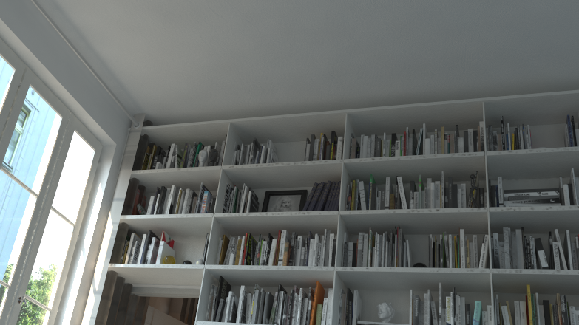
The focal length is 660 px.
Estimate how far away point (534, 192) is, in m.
3.84
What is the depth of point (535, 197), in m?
3.82
